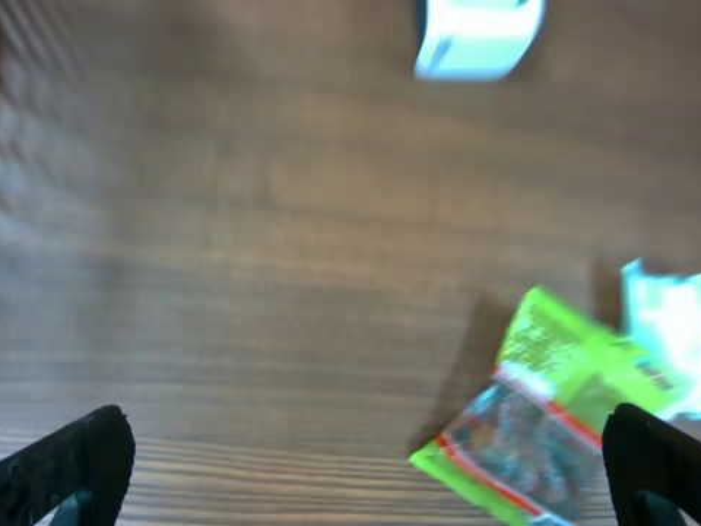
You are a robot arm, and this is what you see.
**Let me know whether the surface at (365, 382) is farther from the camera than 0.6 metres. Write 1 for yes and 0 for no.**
0

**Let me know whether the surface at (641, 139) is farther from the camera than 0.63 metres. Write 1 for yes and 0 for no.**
0

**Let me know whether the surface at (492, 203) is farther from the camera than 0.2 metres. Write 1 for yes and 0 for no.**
1

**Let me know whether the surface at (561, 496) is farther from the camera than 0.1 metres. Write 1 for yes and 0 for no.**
1

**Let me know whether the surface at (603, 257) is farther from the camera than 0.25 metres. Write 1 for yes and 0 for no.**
1

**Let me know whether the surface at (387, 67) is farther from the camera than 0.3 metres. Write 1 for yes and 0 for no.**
1

